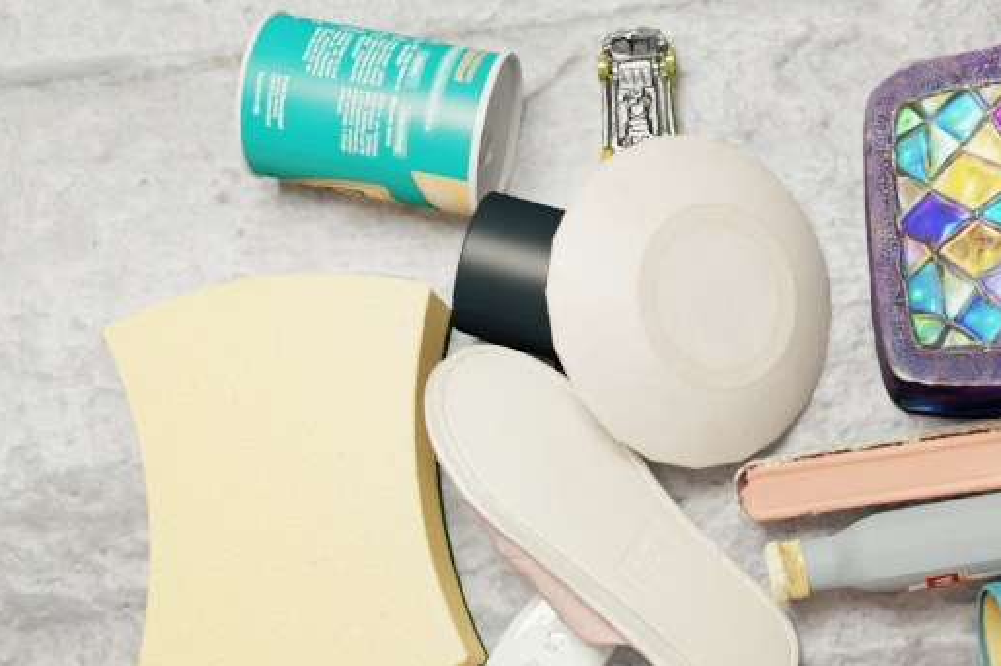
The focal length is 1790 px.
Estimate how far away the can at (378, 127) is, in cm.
105.5
